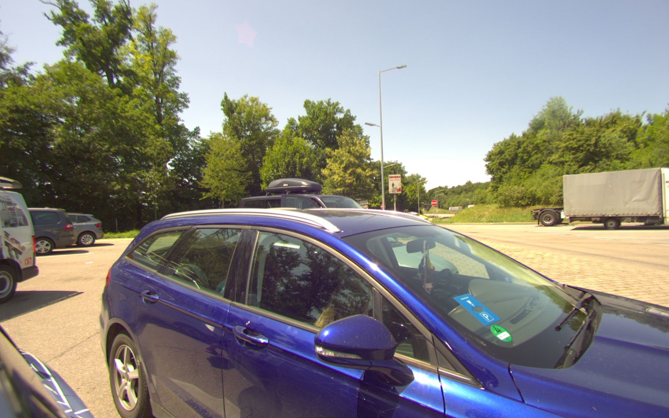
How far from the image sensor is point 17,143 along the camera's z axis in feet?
69.2

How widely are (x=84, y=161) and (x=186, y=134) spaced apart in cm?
1789

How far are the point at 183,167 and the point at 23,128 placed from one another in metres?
16.3

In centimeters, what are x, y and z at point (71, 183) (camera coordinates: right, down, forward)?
(-1797, -172, 2346)

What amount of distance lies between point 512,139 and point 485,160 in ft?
13.9

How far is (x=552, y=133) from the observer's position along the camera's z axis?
4519cm

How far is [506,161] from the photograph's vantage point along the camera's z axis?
46265 mm

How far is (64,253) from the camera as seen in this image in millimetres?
13621

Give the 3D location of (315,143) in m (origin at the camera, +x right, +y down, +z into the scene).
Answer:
(-3.96, -13.36, 72.61)

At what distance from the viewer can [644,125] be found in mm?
39433

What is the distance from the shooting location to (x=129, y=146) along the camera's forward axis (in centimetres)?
2829

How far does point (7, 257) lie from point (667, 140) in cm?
4628

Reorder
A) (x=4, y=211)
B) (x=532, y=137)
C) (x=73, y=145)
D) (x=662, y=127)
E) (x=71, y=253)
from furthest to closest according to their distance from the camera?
(x=532, y=137)
(x=662, y=127)
(x=73, y=145)
(x=71, y=253)
(x=4, y=211)

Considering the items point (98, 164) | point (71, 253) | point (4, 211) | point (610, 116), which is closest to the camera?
point (4, 211)

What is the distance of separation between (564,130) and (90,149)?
50936mm

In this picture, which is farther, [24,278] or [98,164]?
[98,164]

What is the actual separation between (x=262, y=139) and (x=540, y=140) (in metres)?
38.6

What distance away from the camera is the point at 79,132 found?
2667 cm

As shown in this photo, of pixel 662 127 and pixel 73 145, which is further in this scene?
pixel 662 127

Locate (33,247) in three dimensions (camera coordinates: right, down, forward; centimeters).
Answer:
(-567, 70, 648)

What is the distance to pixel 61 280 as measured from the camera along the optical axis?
25.9 feet

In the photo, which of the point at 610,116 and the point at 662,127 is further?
the point at 610,116

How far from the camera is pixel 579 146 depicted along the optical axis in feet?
121
